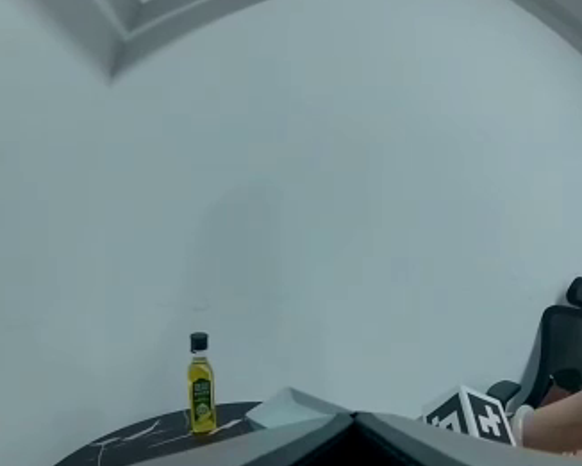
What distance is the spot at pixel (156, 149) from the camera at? 82.9 centimetres
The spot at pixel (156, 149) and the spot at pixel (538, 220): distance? 148.3 centimetres
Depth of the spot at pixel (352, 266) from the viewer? 83.2 centimetres
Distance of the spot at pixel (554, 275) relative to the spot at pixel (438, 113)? 93.5 centimetres
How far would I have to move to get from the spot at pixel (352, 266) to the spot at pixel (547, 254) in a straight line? 94.9 centimetres
